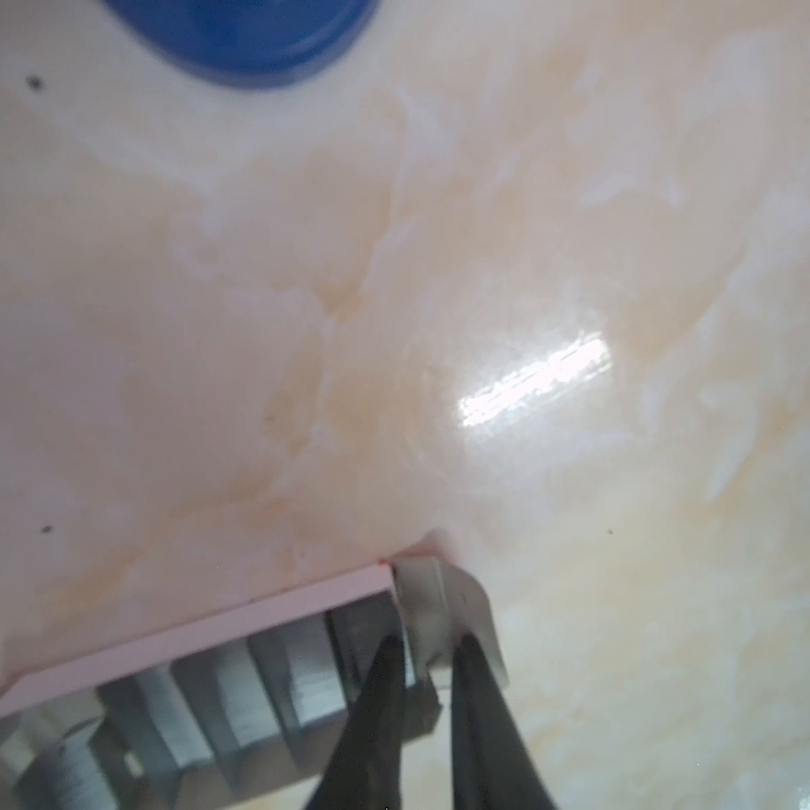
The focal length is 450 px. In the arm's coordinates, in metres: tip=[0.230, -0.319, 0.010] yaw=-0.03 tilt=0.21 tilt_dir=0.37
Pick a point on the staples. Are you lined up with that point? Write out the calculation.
Staples: at (287, 673)
Spot straight below the gripper: (423, 666)
Gap right in the image ≈ -0.026 m
Gap up in the image ≈ 0.005 m
Image right, in the arm's axes = (cos(yaw), sin(yaw)) = (cos(-0.03), sin(-0.03)) = (1.000, -0.030)
Image up, in the arm's axes = (-sin(yaw), cos(yaw)) = (0.030, 1.000)
Move = gap right × image right + gap up × image up = -0.026 × (1.000, -0.030) + 0.005 × (0.030, 1.000) = (-0.026, 0.006) m
Target = tip + move = (0.230, -0.319) + (-0.026, 0.006) = (0.204, -0.313) m
Distance to move = √((-0.026)² + 0.006²) = 0.027 m
Lined up (within 0.02 m)? 0.027 ≥ 0.02, so no
